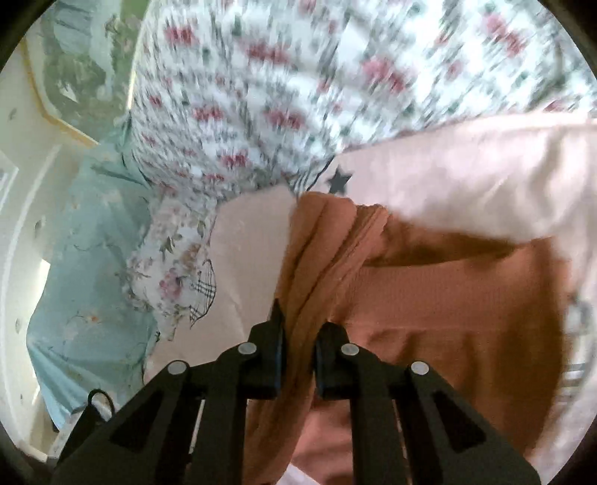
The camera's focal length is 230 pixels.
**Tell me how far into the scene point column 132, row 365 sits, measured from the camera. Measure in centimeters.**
58.3 cm

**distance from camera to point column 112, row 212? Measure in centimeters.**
54.0 cm

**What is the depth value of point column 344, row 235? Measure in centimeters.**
12.0 cm

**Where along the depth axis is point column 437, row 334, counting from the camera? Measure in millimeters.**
131 mm

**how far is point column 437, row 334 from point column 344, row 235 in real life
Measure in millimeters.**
102 mm

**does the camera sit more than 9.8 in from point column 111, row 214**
yes

